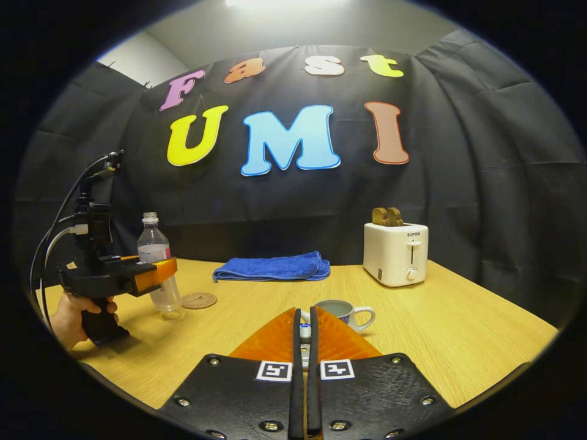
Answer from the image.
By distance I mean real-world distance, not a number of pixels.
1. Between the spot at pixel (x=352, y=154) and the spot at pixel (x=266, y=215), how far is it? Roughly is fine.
~39 cm
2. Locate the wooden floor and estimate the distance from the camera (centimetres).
I don't see a wooden floor.
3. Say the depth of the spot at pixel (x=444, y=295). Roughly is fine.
~30 cm
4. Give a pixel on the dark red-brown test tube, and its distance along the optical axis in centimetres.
No dark red-brown test tube in view, so I can't say.
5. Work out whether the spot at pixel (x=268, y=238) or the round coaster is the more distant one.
the spot at pixel (x=268, y=238)
